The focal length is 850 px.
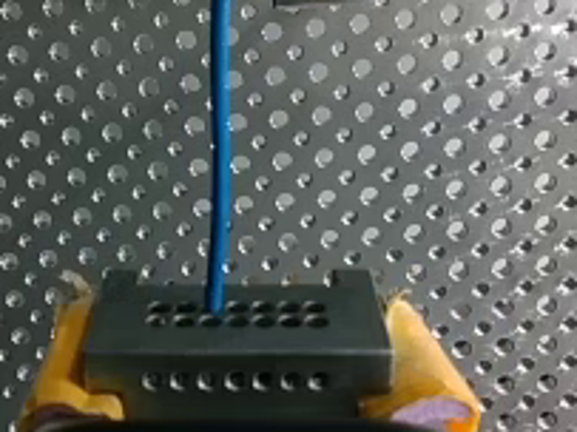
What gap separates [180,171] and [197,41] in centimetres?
6.2

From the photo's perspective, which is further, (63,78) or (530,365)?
(530,365)

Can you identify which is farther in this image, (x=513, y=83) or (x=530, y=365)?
(x=530, y=365)

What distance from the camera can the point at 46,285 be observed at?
42.1 centimetres

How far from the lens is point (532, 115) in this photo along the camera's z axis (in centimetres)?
40.2

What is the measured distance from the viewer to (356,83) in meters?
0.40

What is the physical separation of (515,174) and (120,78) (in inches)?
7.47

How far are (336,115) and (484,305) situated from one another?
118 mm

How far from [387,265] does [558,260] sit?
0.262ft

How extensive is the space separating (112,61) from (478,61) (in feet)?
0.55

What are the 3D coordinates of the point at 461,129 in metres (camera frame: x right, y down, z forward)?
(0.080, -0.040, 0.403)

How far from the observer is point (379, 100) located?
399 mm

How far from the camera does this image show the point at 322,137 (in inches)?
15.86

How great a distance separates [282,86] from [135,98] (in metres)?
0.07

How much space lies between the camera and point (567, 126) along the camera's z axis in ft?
1.32

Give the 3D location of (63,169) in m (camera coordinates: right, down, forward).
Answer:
(-0.108, -0.023, 0.406)

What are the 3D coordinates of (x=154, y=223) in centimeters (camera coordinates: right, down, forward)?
(-6.5, 0.3, 41.3)

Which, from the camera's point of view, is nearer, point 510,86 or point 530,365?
point 510,86

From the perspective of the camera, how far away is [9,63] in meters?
0.39

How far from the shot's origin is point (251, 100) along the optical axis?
15.81 inches

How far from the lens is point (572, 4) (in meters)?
0.39
